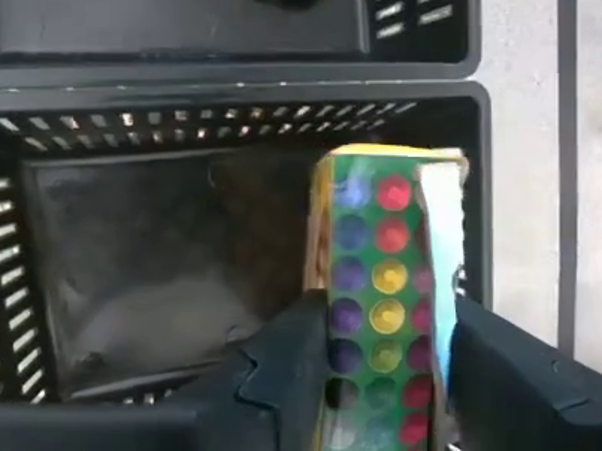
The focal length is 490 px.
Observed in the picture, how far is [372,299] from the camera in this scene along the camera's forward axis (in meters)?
0.09

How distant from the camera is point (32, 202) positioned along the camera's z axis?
0.561 ft

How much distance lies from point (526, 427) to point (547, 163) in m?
1.51

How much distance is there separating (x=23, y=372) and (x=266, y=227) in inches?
3.70

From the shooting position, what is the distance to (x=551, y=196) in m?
1.41

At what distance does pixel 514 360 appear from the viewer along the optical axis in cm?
7.1

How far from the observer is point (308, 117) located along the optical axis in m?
0.16

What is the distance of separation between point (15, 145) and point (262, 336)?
0.12m

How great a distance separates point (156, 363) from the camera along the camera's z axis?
0.623 feet

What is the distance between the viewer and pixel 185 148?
0.18 meters

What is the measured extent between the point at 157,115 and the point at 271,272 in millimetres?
83

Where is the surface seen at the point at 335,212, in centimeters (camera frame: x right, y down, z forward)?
(0.7, -0.2, 9.3)

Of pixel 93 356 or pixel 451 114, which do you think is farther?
pixel 93 356

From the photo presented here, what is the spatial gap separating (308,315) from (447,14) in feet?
0.38

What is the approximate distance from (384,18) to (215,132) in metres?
0.08

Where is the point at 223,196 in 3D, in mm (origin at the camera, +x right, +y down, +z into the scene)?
(-29, -11, 190)

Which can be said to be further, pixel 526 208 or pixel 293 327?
pixel 526 208

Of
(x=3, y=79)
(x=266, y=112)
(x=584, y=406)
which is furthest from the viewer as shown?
(x=266, y=112)

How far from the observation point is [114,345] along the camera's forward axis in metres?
0.18

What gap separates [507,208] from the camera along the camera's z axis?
53.87 inches

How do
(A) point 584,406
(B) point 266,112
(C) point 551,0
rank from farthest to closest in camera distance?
(C) point 551,0
(B) point 266,112
(A) point 584,406

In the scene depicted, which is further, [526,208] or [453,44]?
[526,208]

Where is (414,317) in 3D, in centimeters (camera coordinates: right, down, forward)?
(2.2, 1.8, 9.2)
